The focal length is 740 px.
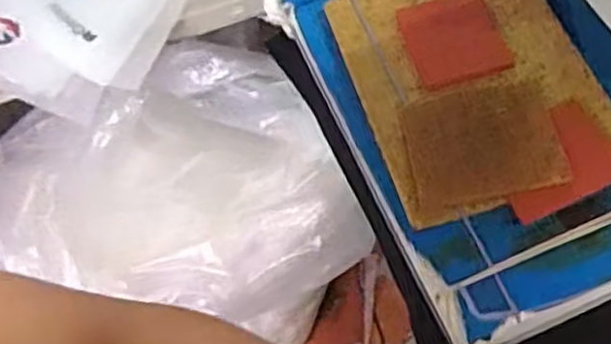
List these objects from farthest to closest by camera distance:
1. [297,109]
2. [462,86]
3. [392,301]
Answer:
[392,301], [297,109], [462,86]

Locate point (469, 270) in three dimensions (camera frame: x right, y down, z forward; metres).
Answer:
(0.121, 0.073, 0.535)

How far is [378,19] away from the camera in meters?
0.667

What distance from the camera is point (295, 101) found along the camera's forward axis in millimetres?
1167

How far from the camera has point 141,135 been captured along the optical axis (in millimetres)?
1230

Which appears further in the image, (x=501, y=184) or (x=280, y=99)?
(x=280, y=99)

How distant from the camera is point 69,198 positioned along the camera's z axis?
1120 mm

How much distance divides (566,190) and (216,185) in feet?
2.430

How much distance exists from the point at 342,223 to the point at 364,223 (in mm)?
35

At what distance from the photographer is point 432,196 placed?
0.558 metres

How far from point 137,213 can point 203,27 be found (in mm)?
288

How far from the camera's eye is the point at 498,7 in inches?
26.12

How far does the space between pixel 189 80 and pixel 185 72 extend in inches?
0.60

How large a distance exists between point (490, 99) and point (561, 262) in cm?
14.4

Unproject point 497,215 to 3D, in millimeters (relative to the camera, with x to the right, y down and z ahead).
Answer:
(146, 33, 550)

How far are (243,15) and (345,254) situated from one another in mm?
379

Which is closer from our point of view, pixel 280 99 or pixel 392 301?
pixel 280 99

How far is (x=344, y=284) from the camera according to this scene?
167.3cm

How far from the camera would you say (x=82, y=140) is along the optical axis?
3.829 feet

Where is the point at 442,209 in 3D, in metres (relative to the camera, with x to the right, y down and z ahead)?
(0.104, 0.029, 0.551)

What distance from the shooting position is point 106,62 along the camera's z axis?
0.985 metres

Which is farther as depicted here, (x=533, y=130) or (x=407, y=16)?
(x=407, y=16)

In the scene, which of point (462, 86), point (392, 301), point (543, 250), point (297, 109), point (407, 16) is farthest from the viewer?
point (392, 301)
